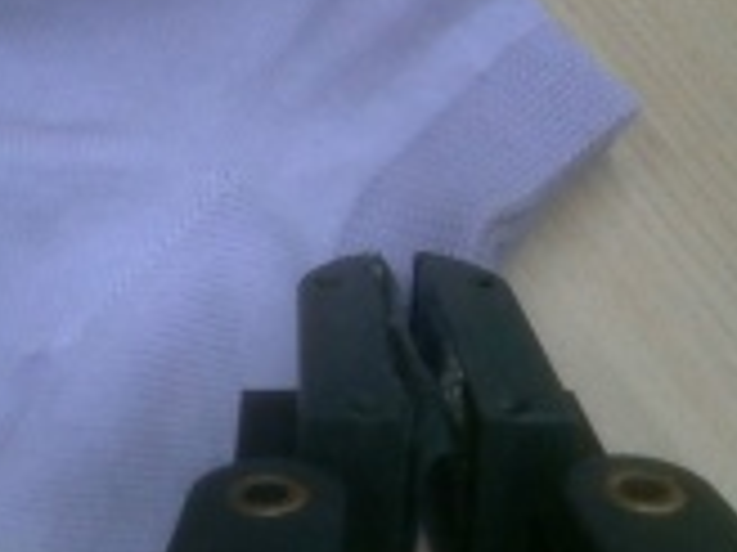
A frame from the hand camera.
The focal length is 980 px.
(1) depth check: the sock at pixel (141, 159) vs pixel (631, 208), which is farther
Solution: Pixel (631, 208).
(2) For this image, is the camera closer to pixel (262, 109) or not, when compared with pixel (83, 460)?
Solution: No.
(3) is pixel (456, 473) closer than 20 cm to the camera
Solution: Yes.
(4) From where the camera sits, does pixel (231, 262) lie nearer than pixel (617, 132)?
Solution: Yes.
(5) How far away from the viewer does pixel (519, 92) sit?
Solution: 11.8 cm.
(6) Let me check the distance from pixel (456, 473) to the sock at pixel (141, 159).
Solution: 5.5 cm.
